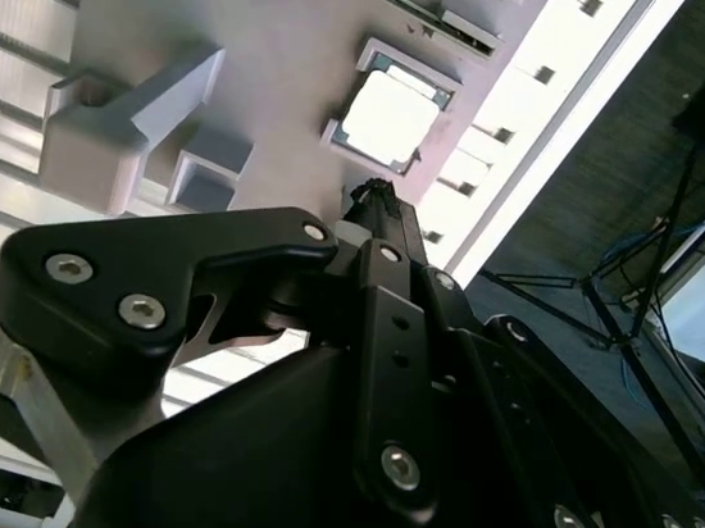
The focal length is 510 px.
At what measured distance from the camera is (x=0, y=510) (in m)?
0.850

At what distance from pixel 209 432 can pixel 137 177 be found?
129 millimetres

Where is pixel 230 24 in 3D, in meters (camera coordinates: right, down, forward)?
(-0.065, -0.127, 0.265)

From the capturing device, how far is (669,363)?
1.125 m

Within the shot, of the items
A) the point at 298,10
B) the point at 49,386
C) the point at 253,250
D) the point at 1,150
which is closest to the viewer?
the point at 49,386

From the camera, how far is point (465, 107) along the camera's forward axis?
0.940 feet

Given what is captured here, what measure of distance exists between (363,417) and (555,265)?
1400 millimetres

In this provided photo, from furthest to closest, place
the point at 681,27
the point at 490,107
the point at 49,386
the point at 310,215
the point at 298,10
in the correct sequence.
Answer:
the point at 681,27 → the point at 490,107 → the point at 298,10 → the point at 310,215 → the point at 49,386

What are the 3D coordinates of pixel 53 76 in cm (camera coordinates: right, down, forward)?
(-17.4, -10.9, 28.7)

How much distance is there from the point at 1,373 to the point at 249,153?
0.228 m

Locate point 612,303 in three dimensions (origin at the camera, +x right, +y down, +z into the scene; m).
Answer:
(0.698, 0.105, 1.366)

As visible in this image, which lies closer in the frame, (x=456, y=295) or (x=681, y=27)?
(x=456, y=295)

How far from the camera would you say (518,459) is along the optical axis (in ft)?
0.250

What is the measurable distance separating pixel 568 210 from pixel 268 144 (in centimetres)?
113.5

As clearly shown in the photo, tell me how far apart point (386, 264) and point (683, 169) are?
1314mm

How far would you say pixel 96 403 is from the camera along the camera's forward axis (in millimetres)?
74

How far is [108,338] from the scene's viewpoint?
7.0 centimetres

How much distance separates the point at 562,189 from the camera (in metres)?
1.236

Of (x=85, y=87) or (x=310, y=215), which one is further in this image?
(x=85, y=87)

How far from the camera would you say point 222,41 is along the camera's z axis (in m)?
0.270

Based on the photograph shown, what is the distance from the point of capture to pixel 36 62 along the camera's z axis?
0.929 ft

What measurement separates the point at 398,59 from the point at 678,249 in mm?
1026

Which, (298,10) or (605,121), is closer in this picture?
(298,10)
